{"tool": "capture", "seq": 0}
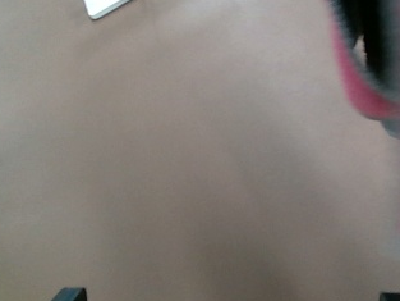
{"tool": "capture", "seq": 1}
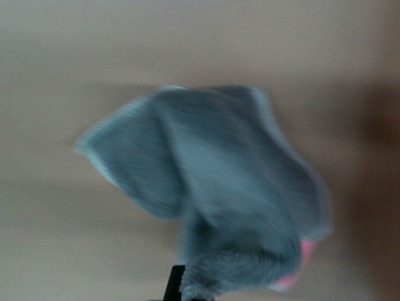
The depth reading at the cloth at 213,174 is 18 cm.
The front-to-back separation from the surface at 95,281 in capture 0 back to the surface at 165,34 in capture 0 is 24 cm.
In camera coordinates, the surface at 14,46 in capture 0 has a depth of 93 cm.
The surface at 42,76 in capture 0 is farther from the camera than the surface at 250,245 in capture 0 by 37 cm.
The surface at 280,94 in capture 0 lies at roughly 55 cm from the camera.
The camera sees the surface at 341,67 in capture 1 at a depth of 20 cm.
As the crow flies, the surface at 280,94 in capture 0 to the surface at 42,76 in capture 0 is 43 cm.
